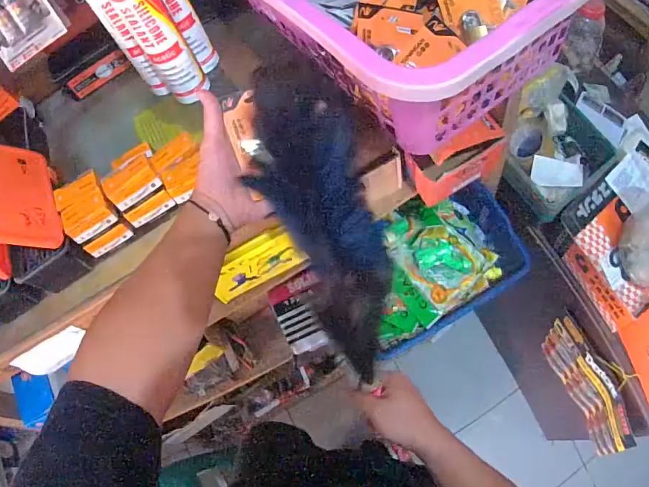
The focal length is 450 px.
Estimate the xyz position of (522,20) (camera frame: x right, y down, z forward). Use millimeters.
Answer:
(169, -167, 298)

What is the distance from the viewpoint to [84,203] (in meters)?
0.400

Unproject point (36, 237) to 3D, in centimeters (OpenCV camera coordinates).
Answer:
(-26.9, -0.2, 35.6)

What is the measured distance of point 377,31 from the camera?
15.12 inches

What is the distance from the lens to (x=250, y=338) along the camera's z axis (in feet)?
2.997

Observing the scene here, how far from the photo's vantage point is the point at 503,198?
85.1cm

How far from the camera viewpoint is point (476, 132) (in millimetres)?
607

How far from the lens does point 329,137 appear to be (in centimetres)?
41.2

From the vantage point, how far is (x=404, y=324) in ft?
2.529

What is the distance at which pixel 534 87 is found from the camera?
0.779 m

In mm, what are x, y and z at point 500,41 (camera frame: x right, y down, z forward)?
(144, -147, 299)

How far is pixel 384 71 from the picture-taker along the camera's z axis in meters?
0.311

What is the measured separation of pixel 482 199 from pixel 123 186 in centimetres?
70.7
